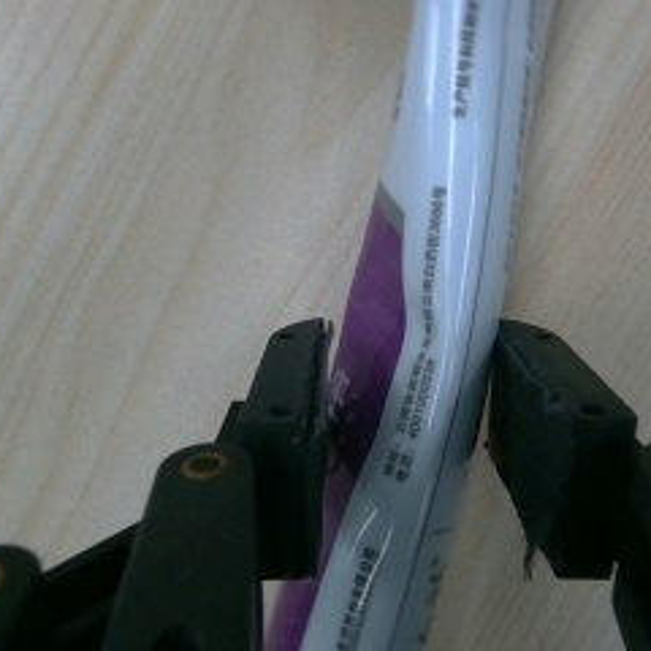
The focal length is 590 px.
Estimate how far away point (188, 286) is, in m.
0.13
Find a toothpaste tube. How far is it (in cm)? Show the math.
Location: (424, 299)
Opposite edges: (348, 309), (493, 343)
Span in the image = √((493 - 348)² + (343 - 309)²) = 149 px
True span ≈ 2.5 cm
Distance = focal length × true span / span in the image = 590 × 2.5 / 149 = 9.9 cm
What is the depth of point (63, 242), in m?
0.14
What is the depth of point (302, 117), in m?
0.13
